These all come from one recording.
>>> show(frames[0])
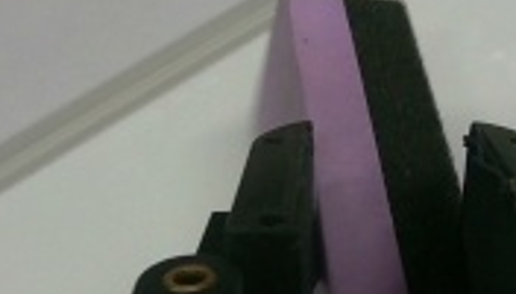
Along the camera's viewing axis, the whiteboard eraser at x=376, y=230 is 10 cm out.
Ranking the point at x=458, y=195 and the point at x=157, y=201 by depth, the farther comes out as the point at x=157, y=201.
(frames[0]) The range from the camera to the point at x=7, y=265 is 19 cm.
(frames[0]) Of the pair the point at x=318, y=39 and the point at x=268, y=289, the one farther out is the point at x=318, y=39.
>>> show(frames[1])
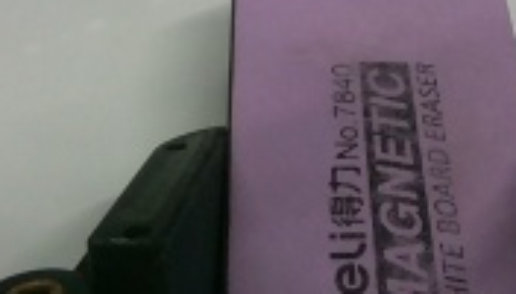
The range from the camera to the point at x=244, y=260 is 8 cm.
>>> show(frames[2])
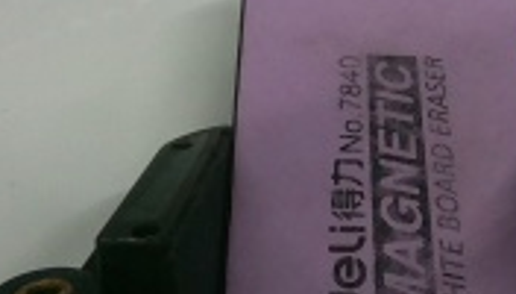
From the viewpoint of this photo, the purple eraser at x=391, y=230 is 9 cm away.
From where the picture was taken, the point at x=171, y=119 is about 14 cm away.
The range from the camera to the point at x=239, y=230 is 9 cm.
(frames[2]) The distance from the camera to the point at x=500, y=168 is 9 cm.
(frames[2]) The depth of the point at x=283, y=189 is 9 cm.
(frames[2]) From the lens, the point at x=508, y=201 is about 9 cm away.
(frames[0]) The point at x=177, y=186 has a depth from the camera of 19 cm.
